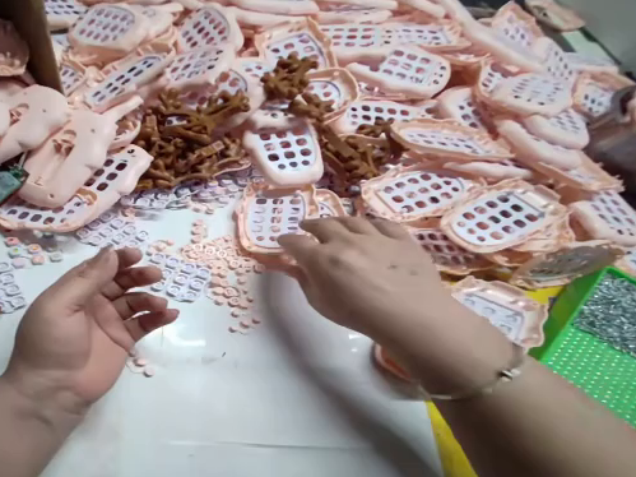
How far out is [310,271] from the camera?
12.80 inches

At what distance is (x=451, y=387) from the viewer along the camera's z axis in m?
0.260

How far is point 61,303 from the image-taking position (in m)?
0.171

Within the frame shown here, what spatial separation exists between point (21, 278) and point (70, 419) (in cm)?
16.0

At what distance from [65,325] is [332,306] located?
188mm

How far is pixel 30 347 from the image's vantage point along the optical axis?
0.530 feet

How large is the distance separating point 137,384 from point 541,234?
383mm

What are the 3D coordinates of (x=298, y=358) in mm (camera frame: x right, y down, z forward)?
(-13, 125, 326)

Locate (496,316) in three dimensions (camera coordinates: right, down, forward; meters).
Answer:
(0.125, 0.081, 0.368)

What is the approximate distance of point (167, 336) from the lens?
28.5cm

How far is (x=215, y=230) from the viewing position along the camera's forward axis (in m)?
0.368

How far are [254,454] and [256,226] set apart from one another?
9.48 inches

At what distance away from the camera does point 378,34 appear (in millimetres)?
487

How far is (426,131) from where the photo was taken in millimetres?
484

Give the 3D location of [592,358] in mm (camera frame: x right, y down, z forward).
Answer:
(209, 135, 421)

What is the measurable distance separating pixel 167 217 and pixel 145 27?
9.40 inches

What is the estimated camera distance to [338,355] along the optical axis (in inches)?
13.57
